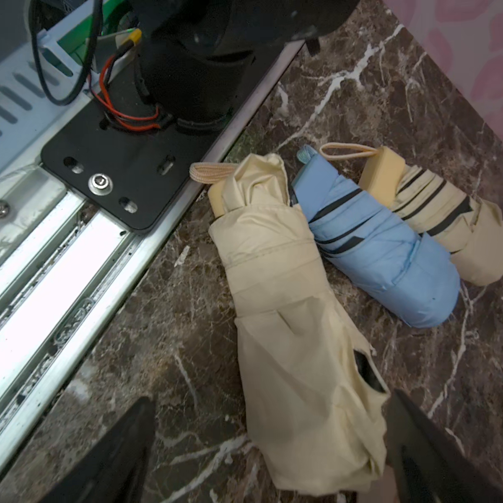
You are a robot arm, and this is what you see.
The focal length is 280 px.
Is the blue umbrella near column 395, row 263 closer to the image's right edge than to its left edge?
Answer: Yes.
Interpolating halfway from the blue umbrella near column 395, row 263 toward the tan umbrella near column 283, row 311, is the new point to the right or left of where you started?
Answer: Left.
